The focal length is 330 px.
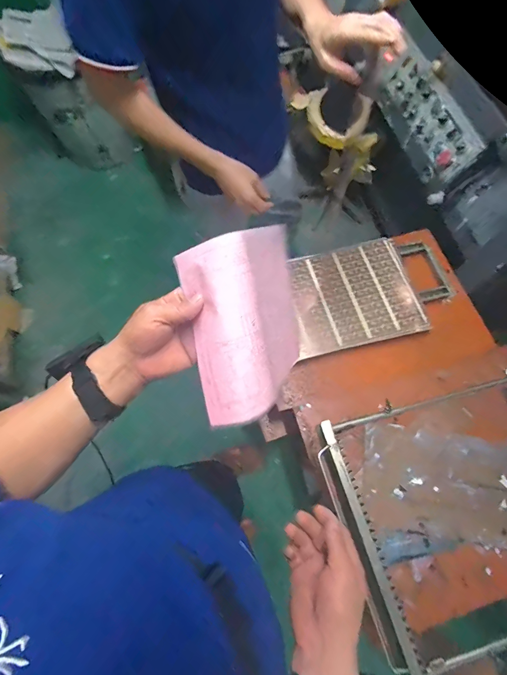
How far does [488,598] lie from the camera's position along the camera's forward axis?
0.714 meters

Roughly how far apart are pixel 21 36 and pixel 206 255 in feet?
5.797

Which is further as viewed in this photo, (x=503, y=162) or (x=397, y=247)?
(x=397, y=247)

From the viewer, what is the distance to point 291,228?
1.201 meters

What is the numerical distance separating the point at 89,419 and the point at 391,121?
4.230 feet

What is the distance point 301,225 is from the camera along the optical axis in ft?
5.655

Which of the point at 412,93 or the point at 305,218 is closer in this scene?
the point at 412,93

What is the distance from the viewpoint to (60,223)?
1.681 m

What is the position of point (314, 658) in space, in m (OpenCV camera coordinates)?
(0.062, 0.330, 0.334)

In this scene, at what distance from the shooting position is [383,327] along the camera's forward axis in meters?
0.895

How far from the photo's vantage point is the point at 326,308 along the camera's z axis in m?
0.909

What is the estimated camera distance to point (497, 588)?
0.717 metres

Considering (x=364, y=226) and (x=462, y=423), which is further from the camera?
(x=364, y=226)

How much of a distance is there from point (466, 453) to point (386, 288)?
0.469m

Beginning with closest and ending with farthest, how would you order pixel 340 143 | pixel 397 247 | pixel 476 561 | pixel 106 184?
pixel 476 561
pixel 397 247
pixel 340 143
pixel 106 184

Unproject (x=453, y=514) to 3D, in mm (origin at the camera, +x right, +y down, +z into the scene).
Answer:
(471, 415, 764)

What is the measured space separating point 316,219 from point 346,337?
102.2 centimetres

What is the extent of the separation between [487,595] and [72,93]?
2336 millimetres

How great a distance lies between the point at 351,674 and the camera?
33.3 cm

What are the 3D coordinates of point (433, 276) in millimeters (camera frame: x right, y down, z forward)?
(536, -182, 968)

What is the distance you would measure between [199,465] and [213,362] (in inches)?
19.74

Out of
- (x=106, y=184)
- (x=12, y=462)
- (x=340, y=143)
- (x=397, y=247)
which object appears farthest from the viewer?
(x=106, y=184)

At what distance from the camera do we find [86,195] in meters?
1.867
